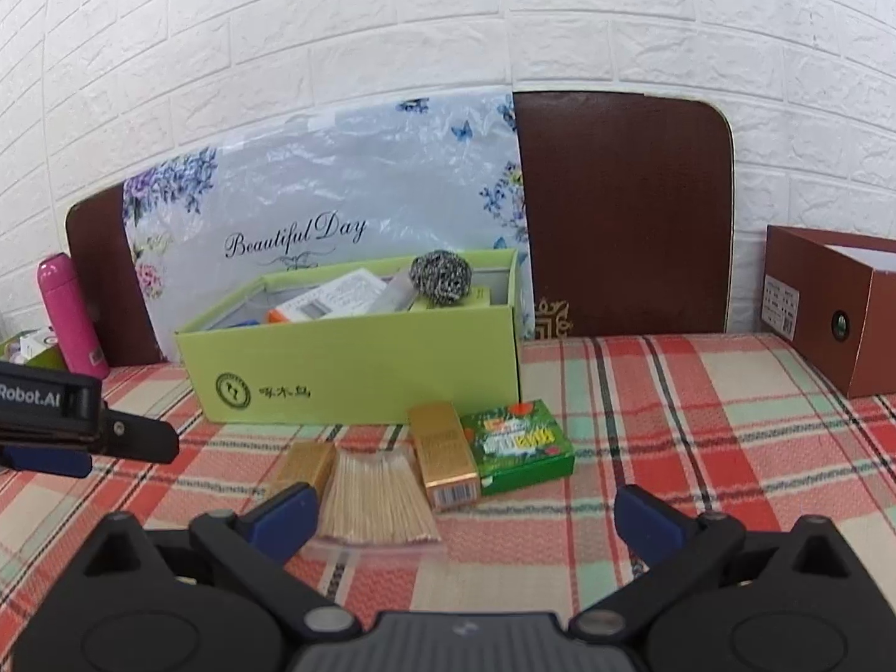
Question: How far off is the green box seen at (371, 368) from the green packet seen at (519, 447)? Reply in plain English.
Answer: Around 11.9 cm, point to point.

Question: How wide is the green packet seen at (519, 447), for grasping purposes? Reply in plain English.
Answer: About 6.0 cm, judging by the image.

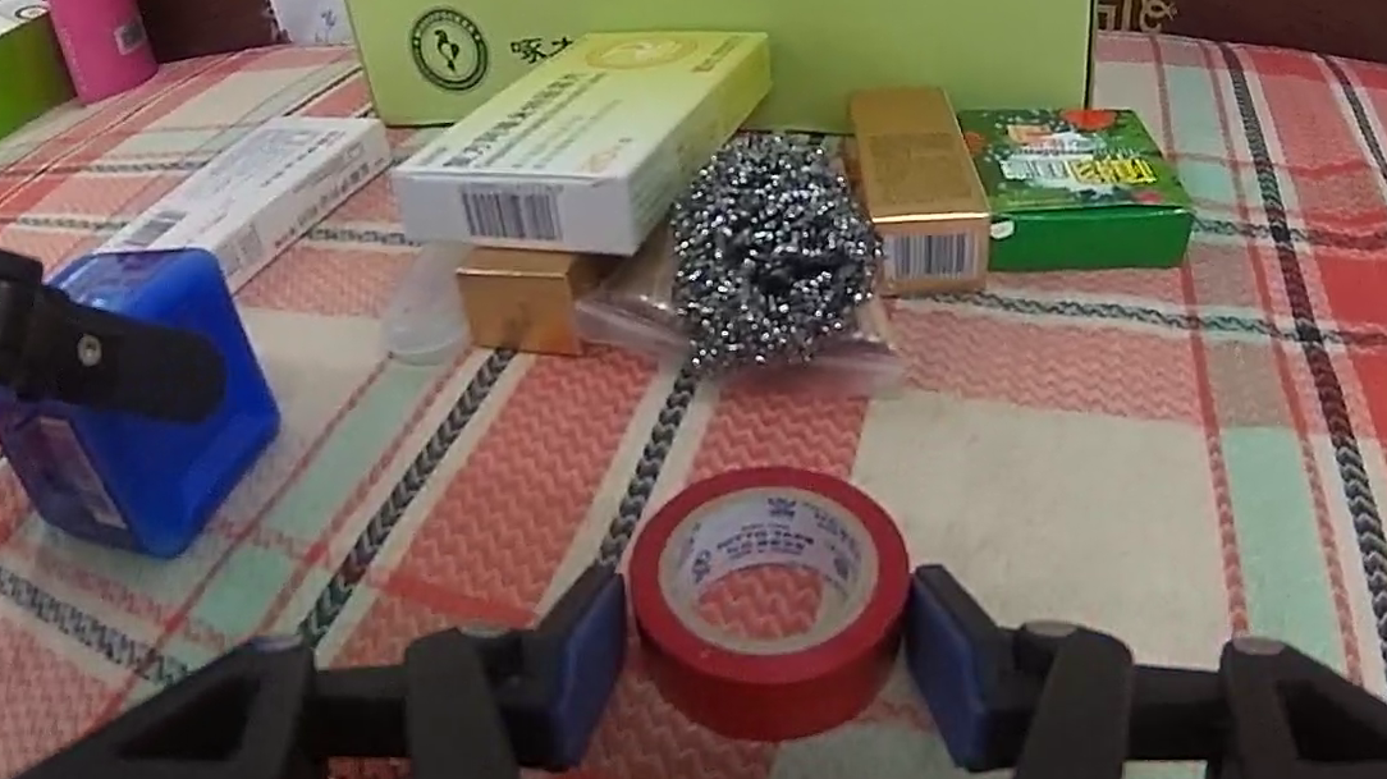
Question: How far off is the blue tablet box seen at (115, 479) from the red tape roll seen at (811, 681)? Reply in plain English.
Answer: Around 15.1 cm, point to point.

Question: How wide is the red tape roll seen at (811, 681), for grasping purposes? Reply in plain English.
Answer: About 3.8 cm, judging by the image.

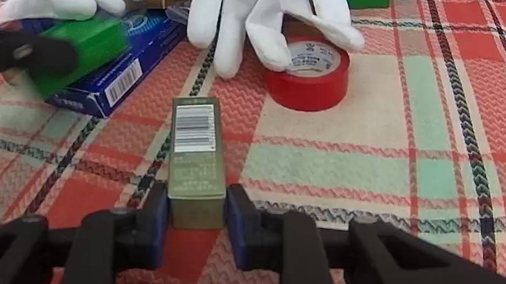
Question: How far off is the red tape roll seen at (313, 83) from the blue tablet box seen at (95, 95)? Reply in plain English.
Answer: Around 11.9 cm, point to point.

